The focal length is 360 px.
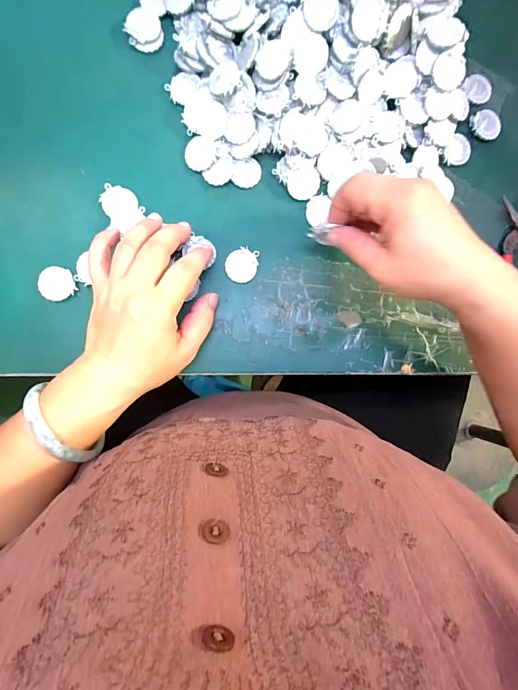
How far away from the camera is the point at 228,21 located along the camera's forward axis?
297mm

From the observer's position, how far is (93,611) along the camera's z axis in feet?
0.449

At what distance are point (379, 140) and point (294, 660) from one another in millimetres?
351

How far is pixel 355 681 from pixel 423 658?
2.9 centimetres

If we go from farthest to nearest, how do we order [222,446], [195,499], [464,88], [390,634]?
[464,88], [222,446], [195,499], [390,634]

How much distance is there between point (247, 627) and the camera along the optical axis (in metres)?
0.149

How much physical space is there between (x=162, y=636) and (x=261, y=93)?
13.96 inches

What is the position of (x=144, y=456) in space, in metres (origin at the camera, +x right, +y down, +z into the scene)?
(-0.069, 0.067, 0.215)

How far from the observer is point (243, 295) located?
308 mm

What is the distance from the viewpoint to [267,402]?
1.212ft

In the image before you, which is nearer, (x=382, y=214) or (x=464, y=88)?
(x=382, y=214)

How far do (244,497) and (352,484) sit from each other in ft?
0.200

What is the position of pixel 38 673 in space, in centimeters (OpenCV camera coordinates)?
(-7.7, 11.4, 12.4)

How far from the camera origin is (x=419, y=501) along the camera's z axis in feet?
0.631

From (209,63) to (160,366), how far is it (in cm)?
25.6

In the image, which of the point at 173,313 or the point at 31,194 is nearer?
the point at 173,313

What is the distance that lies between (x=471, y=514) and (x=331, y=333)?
16.4cm

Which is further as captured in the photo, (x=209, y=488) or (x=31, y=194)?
(x=31, y=194)

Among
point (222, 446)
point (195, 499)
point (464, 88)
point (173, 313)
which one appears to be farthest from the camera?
point (464, 88)

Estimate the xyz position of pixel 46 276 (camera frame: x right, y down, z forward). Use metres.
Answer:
(-0.173, -0.056, 0.291)

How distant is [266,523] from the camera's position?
183 mm

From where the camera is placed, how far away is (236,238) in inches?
12.12

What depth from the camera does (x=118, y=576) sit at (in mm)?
150
